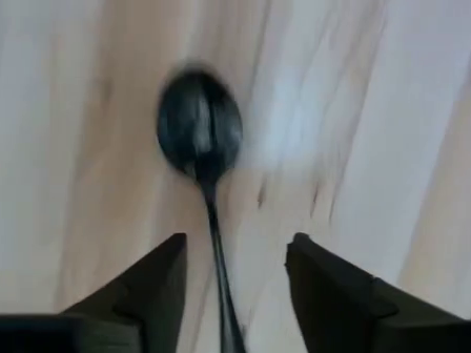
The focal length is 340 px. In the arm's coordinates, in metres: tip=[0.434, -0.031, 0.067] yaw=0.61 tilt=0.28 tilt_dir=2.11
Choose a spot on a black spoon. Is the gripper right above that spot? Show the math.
Black spoon: at (199, 129)
Going straight down, the gripper lands at: (223, 218)
Gap right in the picture ≈ -0.012 m
Gap up in the picture ≈ 0.042 m
Picture right, in the arm's axes = (cos(yaw), sin(yaw)) = (cos(0.61), sin(0.61)) = (0.820, 0.573)
Picture up, in the arm's axes = (-sin(yaw), cos(yaw)) = (-0.573, 0.820)
Move = gap right × picture right + gap up × picture up = -0.012 × (0.820, 0.573) + 0.042 × (-0.573, 0.820) = (-0.034, 0.028) m
Goal = tip + move = (0.434, -0.031) + (-0.034, 0.028) = (0.400, -0.003) m
Length of the move = √((-0.034)² + 0.028²) = 0.044 m
Lined up (within 0.02 m)? 0.044 ≥ 0.02, so no
